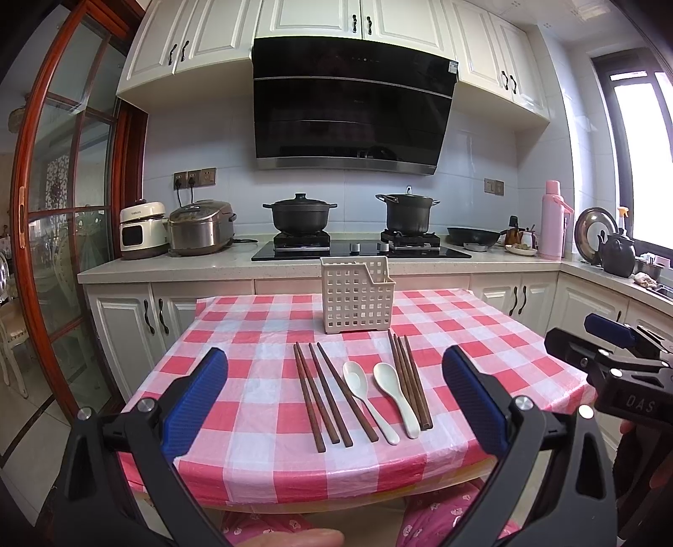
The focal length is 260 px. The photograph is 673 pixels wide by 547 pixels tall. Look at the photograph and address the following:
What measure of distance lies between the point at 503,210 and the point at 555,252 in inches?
23.65

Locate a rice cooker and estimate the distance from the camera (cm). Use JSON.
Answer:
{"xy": [200, 227], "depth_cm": 88.9}

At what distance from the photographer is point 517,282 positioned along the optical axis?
89.6 centimetres

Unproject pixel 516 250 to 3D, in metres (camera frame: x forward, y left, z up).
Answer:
(1.018, -0.864, 0.127)

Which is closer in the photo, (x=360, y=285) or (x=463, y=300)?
(x=360, y=285)

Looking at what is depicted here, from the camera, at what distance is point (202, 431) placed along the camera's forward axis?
253mm

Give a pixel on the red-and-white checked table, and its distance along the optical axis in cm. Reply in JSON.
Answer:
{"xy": [261, 332], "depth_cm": 53.3}

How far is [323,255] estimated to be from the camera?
88.9cm

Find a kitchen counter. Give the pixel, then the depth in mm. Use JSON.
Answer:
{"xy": [236, 262], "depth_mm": 786}

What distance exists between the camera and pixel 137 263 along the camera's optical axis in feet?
2.676

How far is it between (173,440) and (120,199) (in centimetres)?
156.4

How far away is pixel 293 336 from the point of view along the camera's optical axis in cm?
51.9

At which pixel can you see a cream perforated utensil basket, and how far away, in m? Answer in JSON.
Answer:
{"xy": [356, 301], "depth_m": 0.518}

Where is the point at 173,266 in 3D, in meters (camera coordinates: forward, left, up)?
(0.743, 0.539, 0.033)

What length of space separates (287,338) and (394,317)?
26.1 cm

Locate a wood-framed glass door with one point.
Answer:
[63,189]

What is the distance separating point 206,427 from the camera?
0.856 ft

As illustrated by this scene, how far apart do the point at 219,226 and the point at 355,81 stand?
33.00 inches

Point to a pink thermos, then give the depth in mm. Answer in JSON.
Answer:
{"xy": [551, 219], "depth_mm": 896}

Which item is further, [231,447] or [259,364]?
[259,364]

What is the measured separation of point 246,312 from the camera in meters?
0.641

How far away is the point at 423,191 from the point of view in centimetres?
134.1
